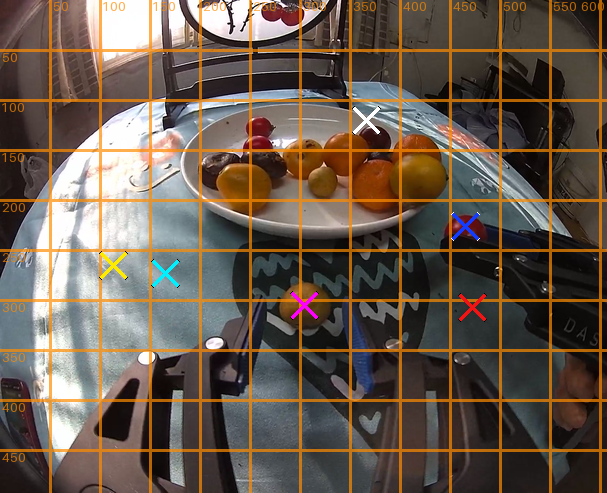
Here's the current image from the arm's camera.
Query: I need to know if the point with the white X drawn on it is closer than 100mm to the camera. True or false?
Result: false
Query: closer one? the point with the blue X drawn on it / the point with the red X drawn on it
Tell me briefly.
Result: The point with the blue X drawn on it sits closer.
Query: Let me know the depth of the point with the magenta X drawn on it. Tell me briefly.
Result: Somewhere near 122mm.
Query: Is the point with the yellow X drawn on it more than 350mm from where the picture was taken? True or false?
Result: false
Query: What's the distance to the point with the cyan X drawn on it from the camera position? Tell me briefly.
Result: Roughly 148mm from the viewpoint.
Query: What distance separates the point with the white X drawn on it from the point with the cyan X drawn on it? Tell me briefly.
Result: My estimate is 300mm.
